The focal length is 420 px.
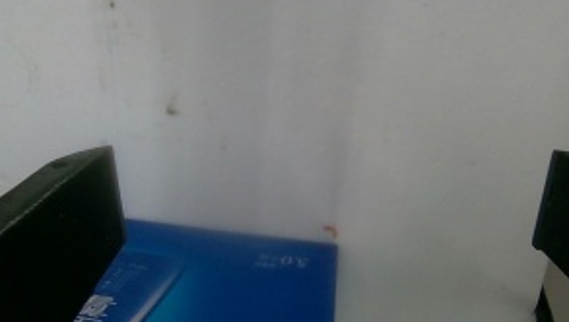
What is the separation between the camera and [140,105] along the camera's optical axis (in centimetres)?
28.4

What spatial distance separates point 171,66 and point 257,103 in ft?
0.199

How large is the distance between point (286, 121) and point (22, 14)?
189 mm

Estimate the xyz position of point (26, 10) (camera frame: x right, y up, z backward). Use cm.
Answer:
(-17.0, 9.9, -27.4)

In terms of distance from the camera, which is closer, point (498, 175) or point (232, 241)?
point (498, 175)

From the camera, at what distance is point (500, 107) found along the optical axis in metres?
0.252

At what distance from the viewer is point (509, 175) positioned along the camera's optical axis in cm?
26.4

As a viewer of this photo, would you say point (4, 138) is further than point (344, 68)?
Yes

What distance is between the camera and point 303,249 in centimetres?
28.9

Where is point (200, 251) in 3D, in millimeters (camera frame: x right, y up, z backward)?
(-55, -60, -281)

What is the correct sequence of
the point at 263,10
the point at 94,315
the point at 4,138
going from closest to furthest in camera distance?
1. the point at 94,315
2. the point at 263,10
3. the point at 4,138

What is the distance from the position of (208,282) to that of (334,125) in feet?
0.404

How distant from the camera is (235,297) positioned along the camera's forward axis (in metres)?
0.239

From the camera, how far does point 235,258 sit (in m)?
0.274

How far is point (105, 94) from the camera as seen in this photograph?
0.934 feet

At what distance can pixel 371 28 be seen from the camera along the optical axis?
9.71 inches

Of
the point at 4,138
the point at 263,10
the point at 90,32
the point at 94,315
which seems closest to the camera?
the point at 94,315

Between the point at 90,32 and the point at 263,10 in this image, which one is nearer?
the point at 263,10

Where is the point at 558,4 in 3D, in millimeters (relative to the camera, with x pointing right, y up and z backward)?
(152, 87, -229)

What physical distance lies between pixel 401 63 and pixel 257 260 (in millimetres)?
153

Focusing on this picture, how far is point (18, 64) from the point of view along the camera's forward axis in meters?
0.287

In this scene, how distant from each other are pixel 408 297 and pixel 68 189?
0.275 metres

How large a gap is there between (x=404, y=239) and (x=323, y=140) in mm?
89
